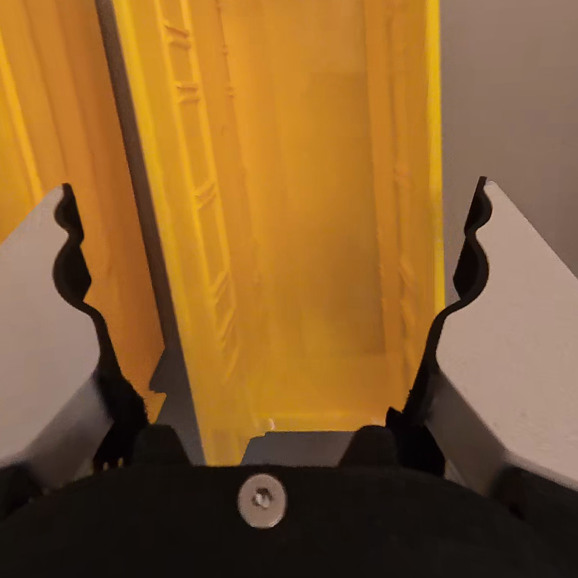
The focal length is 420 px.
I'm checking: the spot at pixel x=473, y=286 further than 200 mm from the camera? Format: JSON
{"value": false}
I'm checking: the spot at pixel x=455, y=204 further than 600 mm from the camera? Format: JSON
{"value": false}
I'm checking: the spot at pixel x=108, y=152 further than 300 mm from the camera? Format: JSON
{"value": false}
